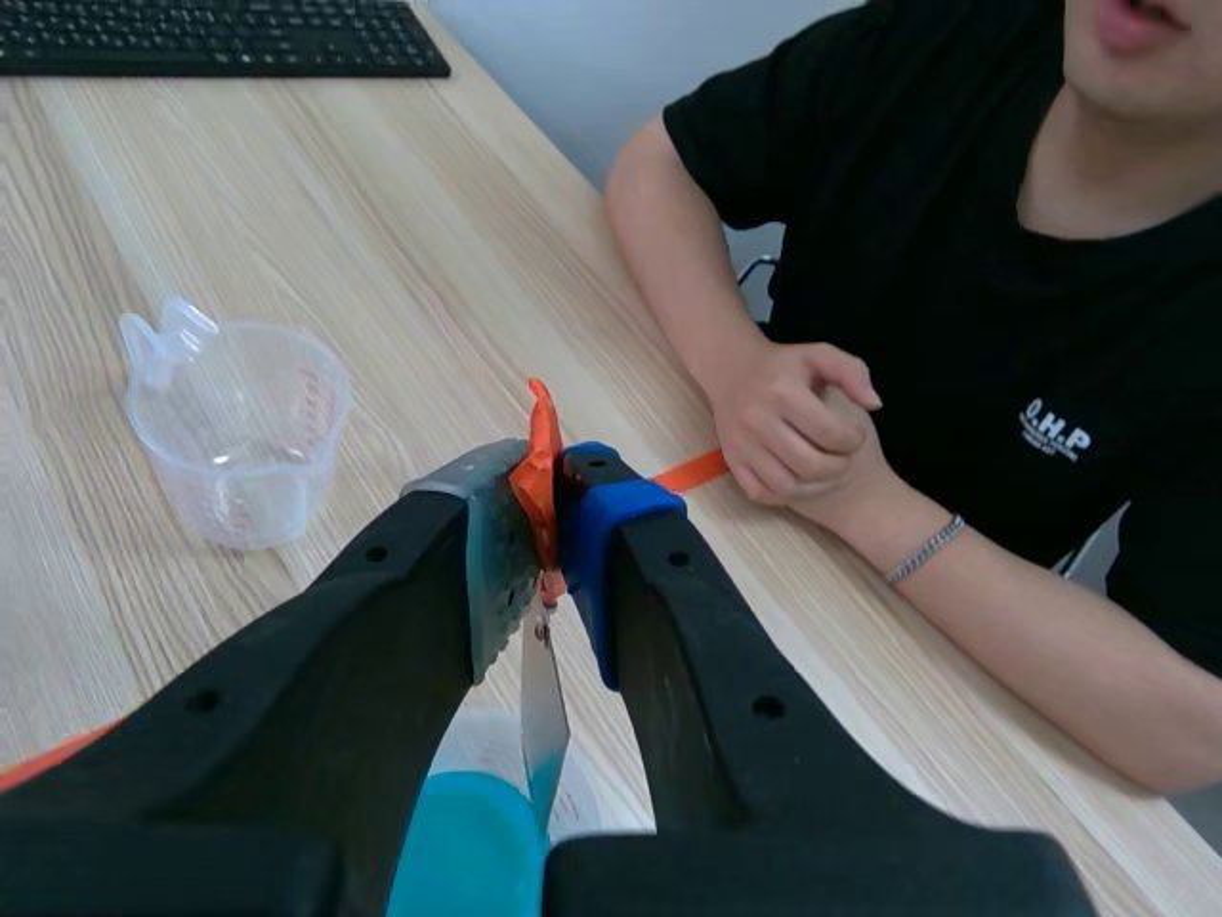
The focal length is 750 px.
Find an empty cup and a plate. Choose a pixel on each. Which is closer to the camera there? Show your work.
Empty cup: pixel (235, 430), depth ≈ 40.4 cm
Plate: pixel (485, 742), depth ≈ 36.7 cm
Comparison: 36.7 < 40.4
Closer to the camera: plate
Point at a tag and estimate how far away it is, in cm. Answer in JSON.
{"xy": [539, 484], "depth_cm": 11.9}
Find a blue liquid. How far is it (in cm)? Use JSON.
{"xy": [468, 849], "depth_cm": 32.0}
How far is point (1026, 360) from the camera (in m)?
0.510
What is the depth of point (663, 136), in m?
0.630
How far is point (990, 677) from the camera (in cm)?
49.4
